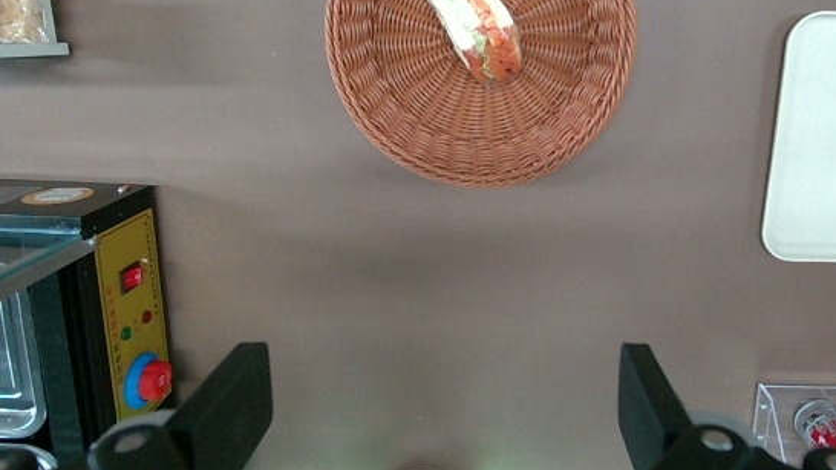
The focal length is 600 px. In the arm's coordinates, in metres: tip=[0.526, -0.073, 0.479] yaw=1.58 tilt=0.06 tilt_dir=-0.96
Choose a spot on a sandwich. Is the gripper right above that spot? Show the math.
Sandwich: at (467, 6)
Where the gripper would land: (500, 124)
Offset right in the image: about -0.023 m
Offset up in the image: about 0.114 m
Image right, in the arm's axes = (cos(yaw), sin(yaw)) = (cos(1.58), sin(1.58)) = (-0.009, 1.000)
Image up, in the arm's axes = (-sin(yaw), cos(yaw)) = (-1.000, -0.009)
Move = offset right * image right + offset up * image up = -0.023 * (-0.009, 1.000) + 0.114 * (-1.000, -0.009) = (-0.114, -0.024) m
Goal = tip + move = (0.526, -0.073) + (-0.114, -0.024) = (0.412, -0.097) m
Distance to move = sqrt((-0.114)^2 + (-0.024)^2) = 0.116 m
Lined up (within 0.02 m)? 0.116 >= 0.02, so no
